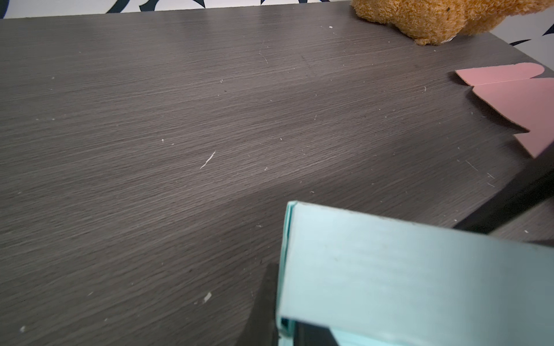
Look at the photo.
Of the surface at (205, 281) and the surface at (246, 35), the more remote from the camera is the surface at (246, 35).
In this image, the depth of the surface at (326, 223) is roughly 3.0in.
In camera coordinates, the double wall at (389, 270) has a depth of 2.6in.
Looking through the camera, the surface at (207, 317) is about 5.5in away.
The surface at (205, 281) and the double wall at (389, 270) sit about 5.4in from each other.
The surface at (509, 165) and the surface at (280, 309) sit about 13.5in from each other.
From the viewpoint of this photo, the surface at (266, 173) is 8.0in away.
The z-distance from the camera to the surface at (280, 309) is 2.4in.
